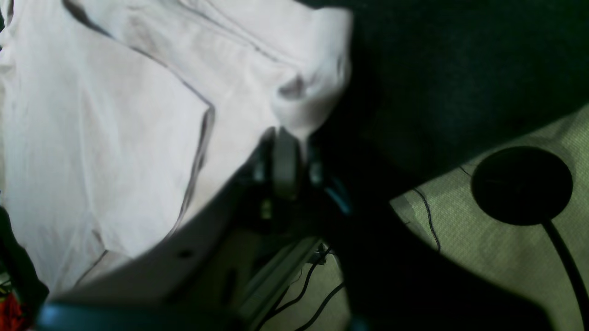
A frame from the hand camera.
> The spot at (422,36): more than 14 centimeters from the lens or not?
No
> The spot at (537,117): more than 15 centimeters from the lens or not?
No
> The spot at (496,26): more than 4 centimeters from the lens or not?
Yes
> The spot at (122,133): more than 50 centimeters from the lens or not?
No
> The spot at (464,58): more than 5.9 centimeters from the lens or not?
Yes
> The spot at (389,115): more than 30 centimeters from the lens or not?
No
